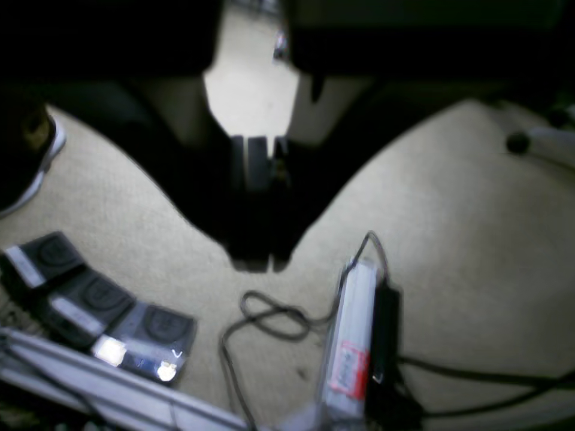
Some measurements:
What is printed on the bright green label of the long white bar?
The label is red and white, not green, and its print is too blurry to read.
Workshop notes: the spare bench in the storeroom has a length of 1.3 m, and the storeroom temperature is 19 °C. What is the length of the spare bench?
1.3 m
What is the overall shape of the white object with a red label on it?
Long, narrow and rectangular
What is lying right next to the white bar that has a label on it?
A long black object lies right beside the white bar.
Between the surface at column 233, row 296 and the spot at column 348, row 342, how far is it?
approximately 0.229 meters
